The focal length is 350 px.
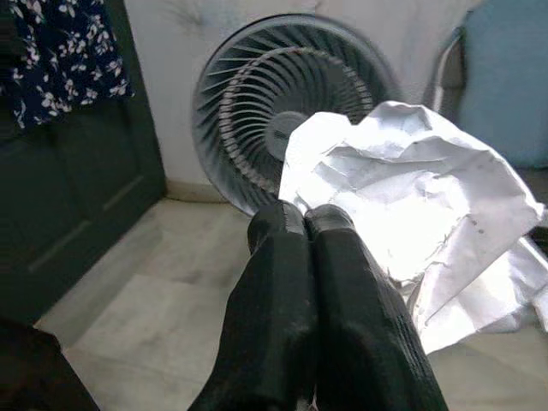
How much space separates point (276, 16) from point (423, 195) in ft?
1.076

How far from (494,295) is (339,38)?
33.0 cm

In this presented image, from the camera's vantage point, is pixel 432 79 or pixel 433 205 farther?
pixel 432 79

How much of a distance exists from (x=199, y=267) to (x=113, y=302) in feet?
0.863

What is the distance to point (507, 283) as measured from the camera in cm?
11.0

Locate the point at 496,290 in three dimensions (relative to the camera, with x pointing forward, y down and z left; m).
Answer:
(0.110, 0.028, -0.071)

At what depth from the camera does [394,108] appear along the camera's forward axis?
0.125 meters

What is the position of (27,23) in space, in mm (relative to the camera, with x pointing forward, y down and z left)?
(791, -410, 557)

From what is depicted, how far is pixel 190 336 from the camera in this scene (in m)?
0.905

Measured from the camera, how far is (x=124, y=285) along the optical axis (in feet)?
3.438

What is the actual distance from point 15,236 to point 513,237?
1.037 meters

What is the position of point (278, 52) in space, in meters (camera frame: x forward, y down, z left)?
(0.382, -0.167, -0.006)

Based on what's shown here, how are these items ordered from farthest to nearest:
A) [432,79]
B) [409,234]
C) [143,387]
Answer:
1. [432,79]
2. [143,387]
3. [409,234]

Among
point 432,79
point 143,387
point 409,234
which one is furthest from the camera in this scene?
point 432,79

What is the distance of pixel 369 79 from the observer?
378 millimetres

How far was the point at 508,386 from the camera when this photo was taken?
2.644ft

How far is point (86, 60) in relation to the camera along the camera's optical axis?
3.090ft

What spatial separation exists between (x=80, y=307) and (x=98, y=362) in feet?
0.646

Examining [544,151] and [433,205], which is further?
[544,151]

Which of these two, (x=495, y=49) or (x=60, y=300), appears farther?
(x=60, y=300)

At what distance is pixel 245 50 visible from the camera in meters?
0.384

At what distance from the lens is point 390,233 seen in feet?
0.386

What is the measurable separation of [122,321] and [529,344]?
1054 mm
